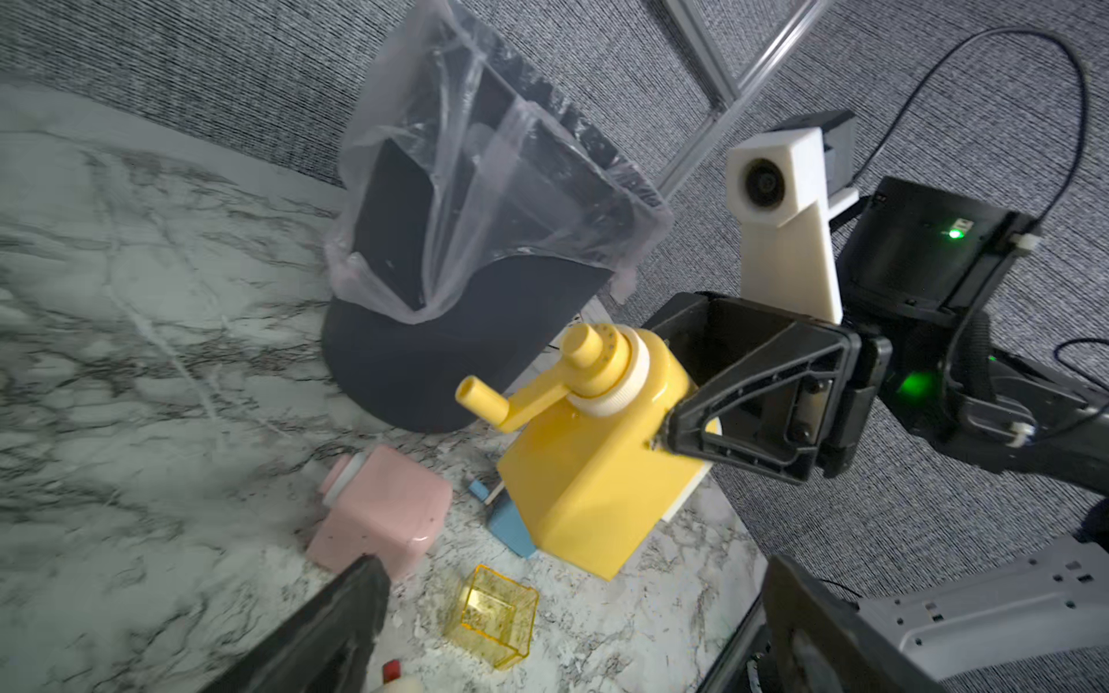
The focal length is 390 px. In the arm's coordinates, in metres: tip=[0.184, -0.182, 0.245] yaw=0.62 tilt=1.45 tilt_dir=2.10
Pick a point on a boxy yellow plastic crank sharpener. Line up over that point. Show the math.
Boxy yellow plastic crank sharpener: pixel (588, 480)
Spot straight below the gripper: below the picture
Gap right in the picture ≈ 0.020 m
Gap up in the picture ≈ 0.041 m
Picture right, in the arm's axes = (cos(yaw), sin(yaw)) = (cos(0.62), sin(0.62)) = (0.814, 0.581)
Picture up, in the arm's axes = (-sin(yaw), cos(yaw)) = (-0.581, 0.814)
Move = gap right · picture right + gap up · picture up = 0.020 · (0.814, 0.581) + 0.041 · (-0.581, 0.814) = (-0.008, 0.045) m
New position = tip + move = (0.184, -0.182) + (-0.008, 0.045) = (0.176, -0.137) m
Distance to move = √((-0.008)² + 0.045²) = 0.046 m
Lined up to begin with (within 0.02 m)? 0.046 ≥ 0.02, so no
